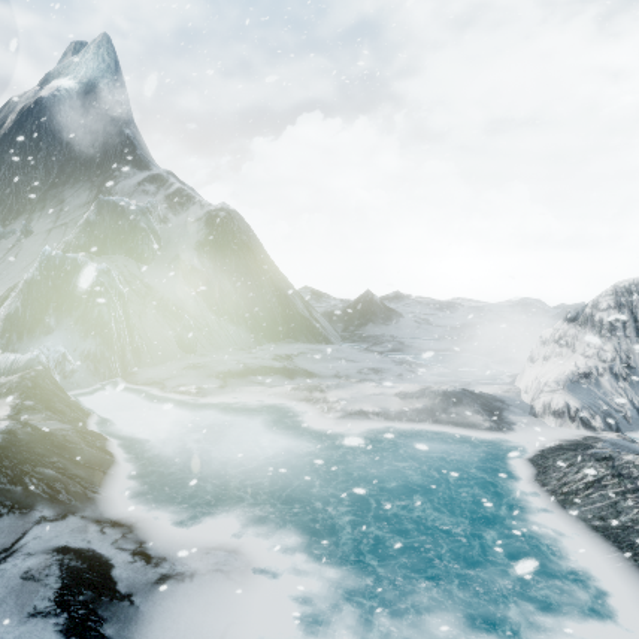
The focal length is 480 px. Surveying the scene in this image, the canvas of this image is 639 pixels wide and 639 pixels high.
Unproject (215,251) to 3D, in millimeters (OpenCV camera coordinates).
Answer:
(-7666, -5019, 33797)

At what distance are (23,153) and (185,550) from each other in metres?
44.8

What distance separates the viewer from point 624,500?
9842mm

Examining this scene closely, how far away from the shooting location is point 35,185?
38.7 metres

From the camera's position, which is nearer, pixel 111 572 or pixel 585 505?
pixel 111 572

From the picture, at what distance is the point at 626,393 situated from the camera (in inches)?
689

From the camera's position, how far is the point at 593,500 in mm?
10101

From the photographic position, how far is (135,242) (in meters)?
30.7

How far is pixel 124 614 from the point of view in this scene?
20.0ft

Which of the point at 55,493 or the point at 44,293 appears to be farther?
the point at 44,293

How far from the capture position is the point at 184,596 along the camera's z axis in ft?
21.9

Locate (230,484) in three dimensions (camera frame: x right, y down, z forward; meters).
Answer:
(-2.08, 3.69, 11.07)

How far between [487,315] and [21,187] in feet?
161

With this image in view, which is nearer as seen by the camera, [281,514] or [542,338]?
[281,514]

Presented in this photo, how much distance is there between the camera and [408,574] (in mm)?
8165

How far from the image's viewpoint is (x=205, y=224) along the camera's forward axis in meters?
35.4

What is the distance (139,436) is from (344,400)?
706 centimetres

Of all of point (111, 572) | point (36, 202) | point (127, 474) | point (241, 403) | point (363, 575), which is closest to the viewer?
point (111, 572)

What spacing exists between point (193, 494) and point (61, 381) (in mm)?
11083

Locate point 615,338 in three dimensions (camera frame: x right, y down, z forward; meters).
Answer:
(10.62, 0.54, 19.16)

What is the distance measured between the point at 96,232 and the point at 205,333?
10.3 metres

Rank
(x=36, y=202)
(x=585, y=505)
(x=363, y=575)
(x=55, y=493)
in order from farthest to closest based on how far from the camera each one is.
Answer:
(x=36, y=202)
(x=585, y=505)
(x=55, y=493)
(x=363, y=575)

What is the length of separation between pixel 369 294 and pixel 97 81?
125 ft
